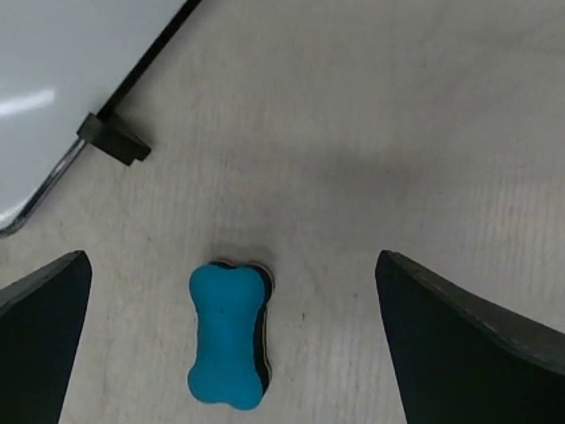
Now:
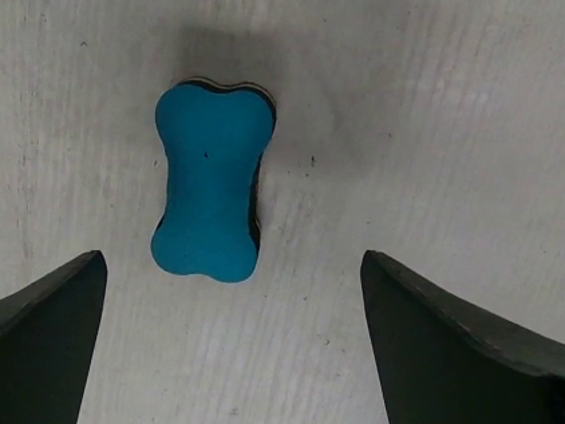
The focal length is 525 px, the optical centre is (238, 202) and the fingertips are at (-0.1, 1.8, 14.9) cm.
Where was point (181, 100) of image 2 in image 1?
[204, 274]
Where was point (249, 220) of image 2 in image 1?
[255, 358]
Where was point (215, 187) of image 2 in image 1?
[229, 334]
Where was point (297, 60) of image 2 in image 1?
[285, 245]
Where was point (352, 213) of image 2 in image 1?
[337, 355]
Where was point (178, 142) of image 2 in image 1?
[204, 302]
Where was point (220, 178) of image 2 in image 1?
[232, 327]
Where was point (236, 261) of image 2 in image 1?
[247, 391]
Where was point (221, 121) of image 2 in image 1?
[231, 287]
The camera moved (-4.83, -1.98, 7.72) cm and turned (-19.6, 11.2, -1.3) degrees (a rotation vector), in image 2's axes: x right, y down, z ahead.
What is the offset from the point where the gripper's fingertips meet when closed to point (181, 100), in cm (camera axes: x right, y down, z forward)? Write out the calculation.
Same point in image 1: (204, 274)
Lens distortion: small
Without the rotation = (204, 274) rotated by (19.6, -11.2, 1.3) degrees = (97, 89)
Shift in x = 97 - 181 = -84 px
Pixels from centre = 97 - 238 = -141 px
Depth = (focal length * move right - pixels from centre * move ahead) / shift = (525 * (-4.83) - (-141) * 7.72) / (-84) = (-2535.75 - (-1088.52)) / (-84) = -1447.23 / (-84) = 17.2 cm
Right of the camera = (x - centre x) * depth / focal length = (181 - 238) * 17.2 / 525 = -1.9 cm
Down from the camera = (y - centre y) * depth / focal length = (100 - 202) * 17.2 / 525 = -3.3 cm
Offset = (right, down, depth) - fingertips = (-1.9, -3.3, 17.2) - (-0.1, 1.8, 14.9) = (-1.8, -5.1, 2.3) cm
Between the fingers? no
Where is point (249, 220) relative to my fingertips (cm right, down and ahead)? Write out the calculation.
Same point in image 1: (255, 358)
Lens distortion: small
Without the rotation = (255, 358) rotated by (19.6, -11.2, 1.3) degrees = (151, 173)
Shift in x = 151 - 249 = -98 px
Pixels from centre = 151 - 238 = -87 px
Depth = (focal length * move right - pixels from centre * move ahead) / shift = (525 * (-4.83) - (-87) * 7.72) / (-98) = (-2535.75 - (-671.64)) / (-98) = -1864.11 / (-98) = 19.0 cm
Right of the camera = (x - centre x) * depth / focal length = (249 - 238) * 19.0 / 525 = 0.4 cm
Down from the camera = (y - centre y) * depth / focal length = (220 - 202) * 19.0 / 525 = 0.7 cm
Offset = (right, down, depth) - fingertips = (0.4, 0.7, 19.0) - (-0.1, 1.8, 14.9) = (0.5, -1.1, 4.1) cm
Between the fingers? no
